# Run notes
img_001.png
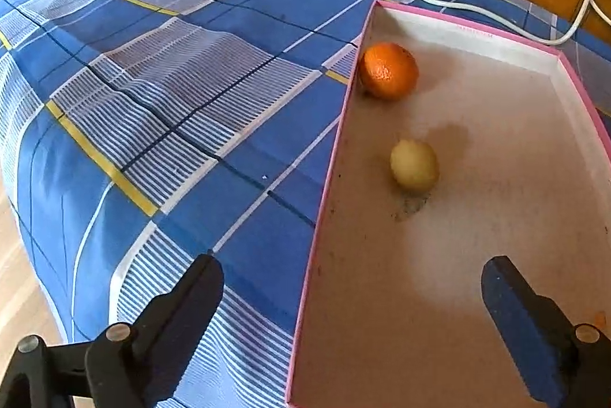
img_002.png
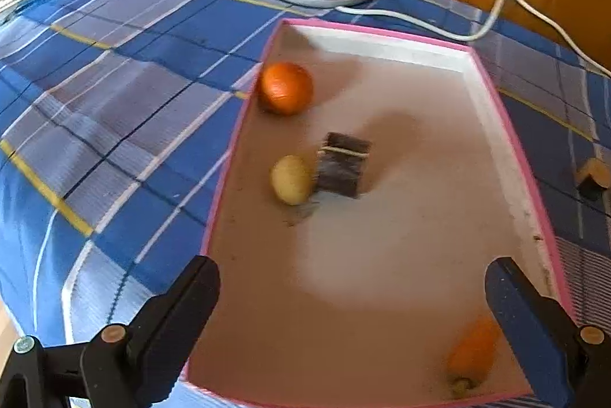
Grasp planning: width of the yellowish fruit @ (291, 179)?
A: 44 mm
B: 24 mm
B
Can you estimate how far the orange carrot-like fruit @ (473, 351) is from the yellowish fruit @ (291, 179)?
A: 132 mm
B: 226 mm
A
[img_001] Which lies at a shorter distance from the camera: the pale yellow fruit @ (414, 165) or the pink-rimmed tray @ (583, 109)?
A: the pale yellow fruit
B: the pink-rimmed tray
A
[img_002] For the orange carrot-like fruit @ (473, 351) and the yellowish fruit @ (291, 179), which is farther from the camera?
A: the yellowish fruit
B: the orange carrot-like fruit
A
